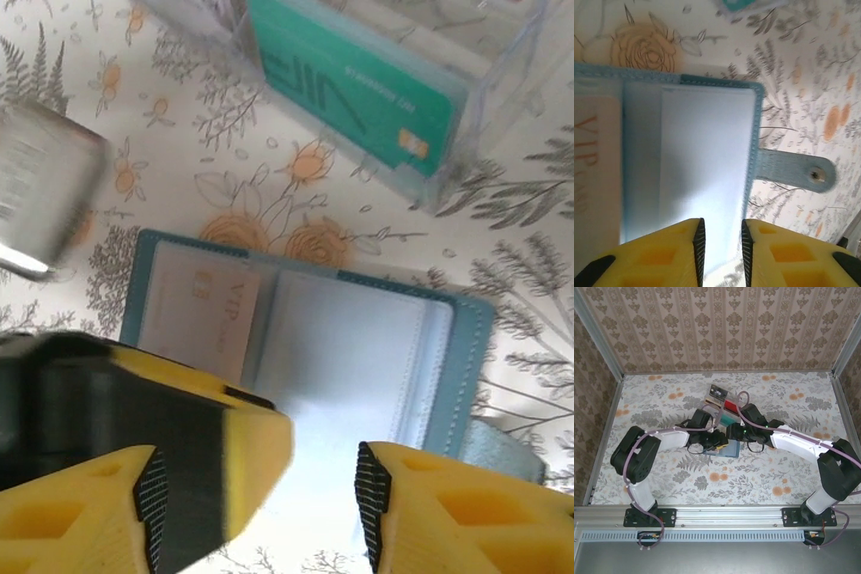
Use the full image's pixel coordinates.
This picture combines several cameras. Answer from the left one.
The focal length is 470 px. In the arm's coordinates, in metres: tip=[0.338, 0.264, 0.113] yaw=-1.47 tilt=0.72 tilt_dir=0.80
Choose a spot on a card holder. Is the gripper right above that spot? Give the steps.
Card holder: at (348, 347)
Where the gripper would land: (377, 401)
Gap right in the image ≈ -0.010 m
Gap up in the image ≈ 0.020 m
Image right, in the arm's axes = (cos(yaw), sin(yaw)) = (cos(-1.47), sin(-1.47)) = (0.101, -0.995)
Image up, in the arm's axes = (-sin(yaw), cos(yaw)) = (0.995, 0.101)
Move = gap right × image right + gap up × image up = -0.010 × (0.101, -0.995) + 0.020 × (0.995, 0.101) = (0.019, 0.012) m
New position = tip + move = (0.338, 0.264) + (0.019, 0.012) = (0.357, 0.276) m
Distance to move = √(0.019² + 0.012²) = 0.022 m
Lined up (within 0.02 m)? 0.022 ≥ 0.02, so no
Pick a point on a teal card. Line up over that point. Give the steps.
Teal card: at (348, 97)
Where the gripper would land: (377, 401)
Gap right in the image ≈ 0.002 m
Gap up in the image ≈ 0.105 m
Image right, in the arm's axes = (cos(yaw), sin(yaw)) = (cos(-1.47), sin(-1.47)) = (0.101, -0.995)
Image up, in the arm's axes = (-sin(yaw), cos(yaw)) = (0.995, 0.101)
Move = gap right × image right + gap up × image up = 0.002 × (0.101, -0.995) + 0.105 × (0.995, 0.101) = (0.105, 0.009) m
New position = tip + move = (0.338, 0.264) + (0.105, 0.009) = (0.443, 0.273) m
Distance to move = √(0.105² + 0.009²) = 0.105 m
Lined up to begin with (within 0.02 m)? 0.105 ≥ 0.02, so no
